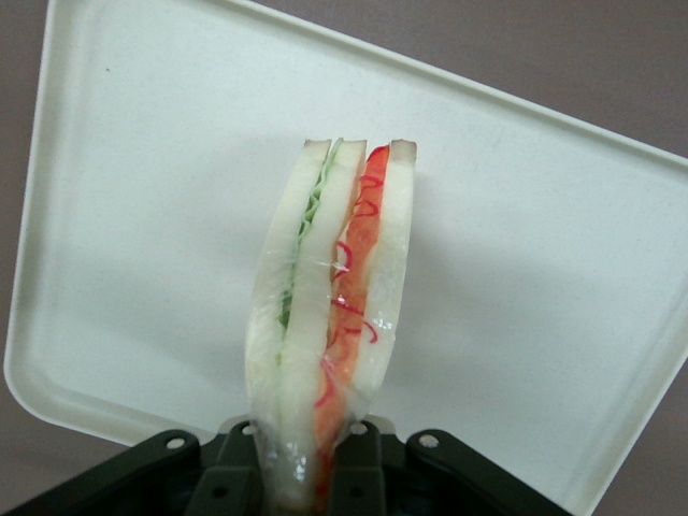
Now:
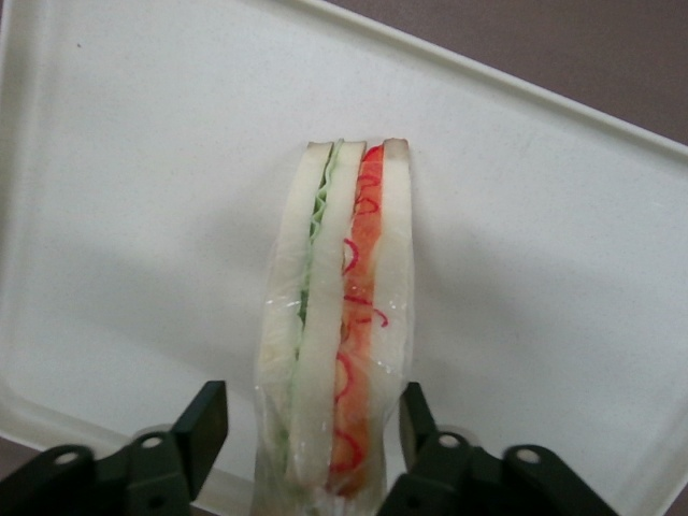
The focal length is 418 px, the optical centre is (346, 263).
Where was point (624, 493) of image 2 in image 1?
[595, 439]
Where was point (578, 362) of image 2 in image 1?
[551, 326]
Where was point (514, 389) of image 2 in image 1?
[498, 353]
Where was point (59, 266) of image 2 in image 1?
[92, 264]
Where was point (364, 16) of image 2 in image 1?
[356, 37]
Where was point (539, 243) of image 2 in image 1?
[512, 224]
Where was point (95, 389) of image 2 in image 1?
[126, 374]
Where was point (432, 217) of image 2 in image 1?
[421, 206]
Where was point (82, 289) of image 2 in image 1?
[113, 284]
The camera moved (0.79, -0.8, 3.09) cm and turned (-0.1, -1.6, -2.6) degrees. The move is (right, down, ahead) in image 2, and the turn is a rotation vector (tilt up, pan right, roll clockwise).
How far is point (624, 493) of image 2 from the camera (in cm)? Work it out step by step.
Match in image 1: (595, 439)
Lens distortion: small
Corrected for the turn = (595, 439) rotated by (0.1, 1.6, 2.6) degrees = (602, 453)
Shift in y = 453 - 493 = -40 px
Pixels from centre = 453 - 263 = 190 px
Depth = (focal length * move down - pixels from centre * move ahead) / shift = (418 * (-0.8) - 190 * 3.09) / (-40) = (-334.4 - 587.1) / (-40) = -921.5 / (-40) = 23.0 cm
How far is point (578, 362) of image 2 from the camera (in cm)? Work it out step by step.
Match in image 1: (551, 326)
Lens distortion: small
Corrected for the turn = (551, 326) rotated by (0.1, 1.6, 2.6) degrees = (563, 336)
Shift in y = 336 - 362 = -26 px
Pixels from centre = 336 - 263 = 73 px
Depth = (focal length * move down - pixels from centre * move ahead) / shift = (418 * (-0.8) - 73 * 3.09) / (-26) = (-334.4 - 225.57) / (-26) = -559.97 / (-26) = 21.5 cm
